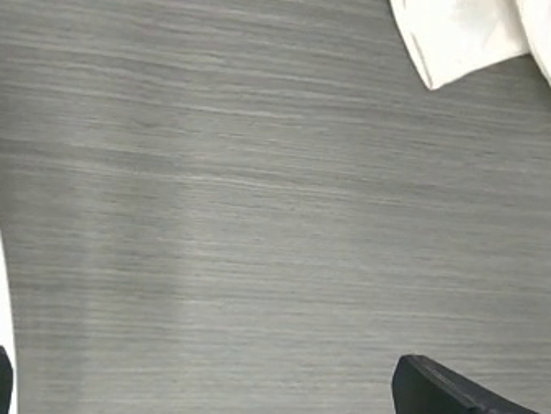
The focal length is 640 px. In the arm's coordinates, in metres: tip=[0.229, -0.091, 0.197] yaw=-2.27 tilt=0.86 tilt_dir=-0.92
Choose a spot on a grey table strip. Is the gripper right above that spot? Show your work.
Grey table strip: at (244, 207)
Spot straight below the gripper: (121, 308)
Offset right in the picture ≈ 0.066 m
Offset up in the picture ≈ 0.053 m
Picture right, in the arm's axes = (cos(yaw), sin(yaw)) = (cos(-2.27), sin(-2.27)) = (-0.644, -0.765)
Picture up, in the arm's axes = (-sin(yaw), cos(yaw)) = (0.765, -0.644)
Move = offset right · picture right + offset up · picture up = 0.066 · (-0.644, -0.765) + 0.053 · (0.765, -0.644) = (-0.002, -0.085) m
Target = tip + move = (0.229, -0.091) + (-0.002, -0.085) = (0.227, -0.176) m
Length of the move = √((-0.002)² + (-0.085)²) = 0.085 m
Lined up (within 0.02 m)? 0.085 ≥ 0.02, so no
